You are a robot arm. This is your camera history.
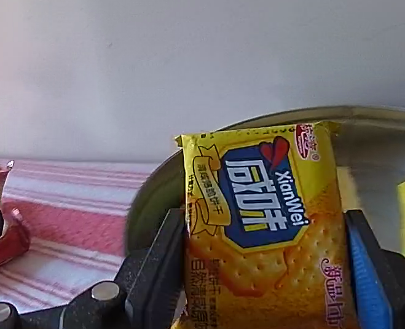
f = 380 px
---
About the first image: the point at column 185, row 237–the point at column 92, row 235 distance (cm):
29.5
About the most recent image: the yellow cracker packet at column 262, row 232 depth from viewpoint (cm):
10.5
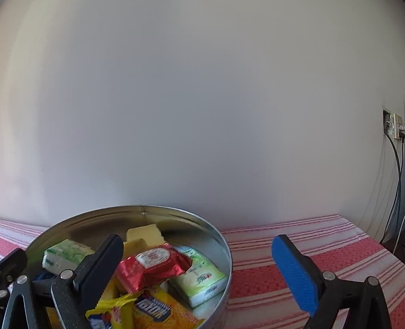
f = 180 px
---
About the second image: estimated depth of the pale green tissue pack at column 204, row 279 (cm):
14.1
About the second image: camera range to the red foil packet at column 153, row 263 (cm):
13.0
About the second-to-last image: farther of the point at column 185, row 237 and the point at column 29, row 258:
point at column 29, row 258
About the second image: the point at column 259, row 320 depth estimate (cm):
11.6
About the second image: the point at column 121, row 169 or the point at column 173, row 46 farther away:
point at column 121, row 169
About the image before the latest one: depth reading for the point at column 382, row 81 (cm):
33.9
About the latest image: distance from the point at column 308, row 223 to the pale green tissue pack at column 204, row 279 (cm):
26.6
